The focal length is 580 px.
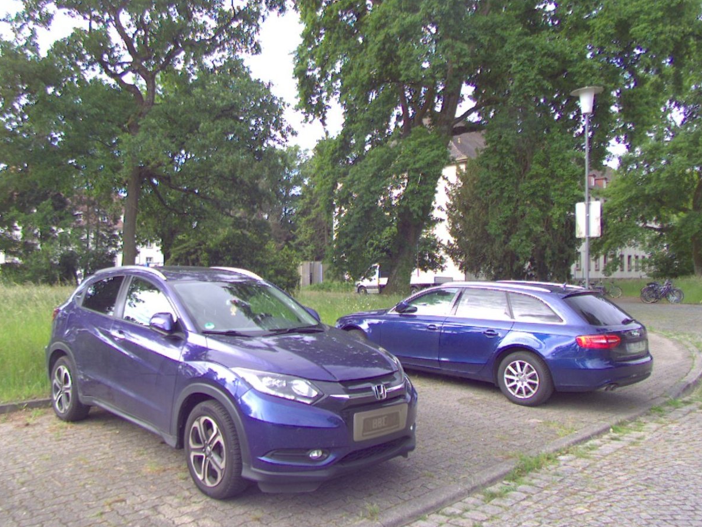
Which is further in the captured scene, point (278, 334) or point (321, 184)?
point (321, 184)

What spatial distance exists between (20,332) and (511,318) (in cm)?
637

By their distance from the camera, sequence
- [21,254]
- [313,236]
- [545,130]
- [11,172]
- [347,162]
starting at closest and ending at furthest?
1. [11,172]
2. [545,130]
3. [347,162]
4. [21,254]
5. [313,236]

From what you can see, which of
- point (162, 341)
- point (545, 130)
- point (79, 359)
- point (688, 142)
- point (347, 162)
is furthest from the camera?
point (688, 142)

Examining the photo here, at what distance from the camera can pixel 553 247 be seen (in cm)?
4202

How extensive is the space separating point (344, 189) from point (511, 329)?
21.0 meters

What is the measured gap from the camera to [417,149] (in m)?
23.5

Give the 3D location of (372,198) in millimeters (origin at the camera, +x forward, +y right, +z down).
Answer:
(23975, 794, -2535)

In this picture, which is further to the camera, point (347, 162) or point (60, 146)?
point (347, 162)

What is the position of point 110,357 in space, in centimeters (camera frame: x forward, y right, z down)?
(504, -218, 82)

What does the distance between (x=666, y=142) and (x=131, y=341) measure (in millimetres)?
55546

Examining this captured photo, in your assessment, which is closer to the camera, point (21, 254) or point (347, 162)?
point (347, 162)

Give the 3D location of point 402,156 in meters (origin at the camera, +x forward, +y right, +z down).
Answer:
(23.02, 1.90, -3.95)

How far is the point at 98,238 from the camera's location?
4228 centimetres

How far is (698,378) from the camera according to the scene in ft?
30.0

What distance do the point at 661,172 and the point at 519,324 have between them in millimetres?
49516

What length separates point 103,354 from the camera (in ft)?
16.9

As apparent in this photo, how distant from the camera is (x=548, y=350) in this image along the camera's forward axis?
728 cm

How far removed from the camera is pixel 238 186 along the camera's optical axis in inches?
1063

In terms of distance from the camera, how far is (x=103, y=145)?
85.5 feet

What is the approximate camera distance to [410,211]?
27.7 metres

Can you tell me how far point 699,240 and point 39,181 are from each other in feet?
172

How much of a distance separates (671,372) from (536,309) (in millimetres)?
3189
